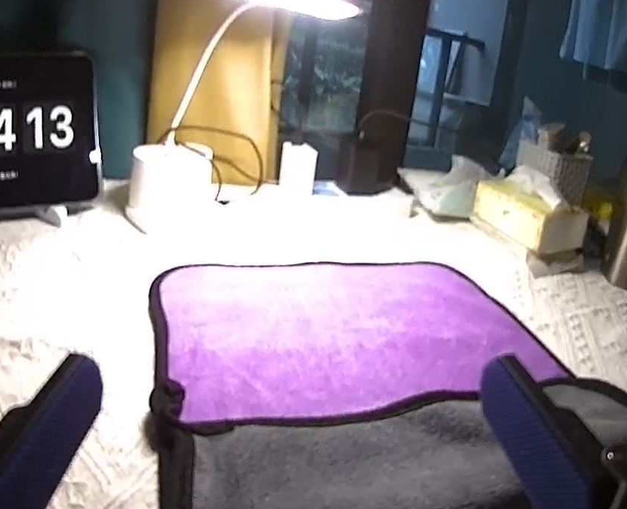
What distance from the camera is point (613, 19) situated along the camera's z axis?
1.454m

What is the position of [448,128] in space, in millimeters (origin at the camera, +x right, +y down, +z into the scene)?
(756, -692, 2416)

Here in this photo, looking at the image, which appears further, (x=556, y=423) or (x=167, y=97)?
(x=167, y=97)

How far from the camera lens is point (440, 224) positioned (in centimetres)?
60.0

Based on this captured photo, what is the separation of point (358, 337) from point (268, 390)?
0.092 meters

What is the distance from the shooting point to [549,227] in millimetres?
472

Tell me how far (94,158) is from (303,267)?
261 millimetres

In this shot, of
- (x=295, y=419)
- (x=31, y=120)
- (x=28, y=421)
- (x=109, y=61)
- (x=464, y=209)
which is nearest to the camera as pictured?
(x=28, y=421)

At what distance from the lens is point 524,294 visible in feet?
1.445

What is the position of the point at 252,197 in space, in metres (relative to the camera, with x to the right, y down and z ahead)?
(-0.076, -0.071, 0.565)

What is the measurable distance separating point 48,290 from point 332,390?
0.760ft

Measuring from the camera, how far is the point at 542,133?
60.1 cm

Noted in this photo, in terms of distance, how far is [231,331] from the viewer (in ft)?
1.047

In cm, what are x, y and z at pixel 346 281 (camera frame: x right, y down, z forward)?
(3.0, 2.4, 41.2)

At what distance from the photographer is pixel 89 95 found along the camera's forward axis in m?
0.454

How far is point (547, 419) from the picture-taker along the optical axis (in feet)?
0.277

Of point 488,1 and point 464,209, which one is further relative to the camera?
point 488,1

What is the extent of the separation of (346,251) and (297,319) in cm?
15.1

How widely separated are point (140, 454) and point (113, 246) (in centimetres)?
24.6

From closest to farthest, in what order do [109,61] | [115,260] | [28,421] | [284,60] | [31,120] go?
[28,421] < [115,260] < [31,120] < [109,61] < [284,60]

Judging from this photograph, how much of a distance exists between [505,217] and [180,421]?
17.59 inches

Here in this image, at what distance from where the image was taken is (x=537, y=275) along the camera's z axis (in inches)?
18.99

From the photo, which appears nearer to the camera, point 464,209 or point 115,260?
point 115,260
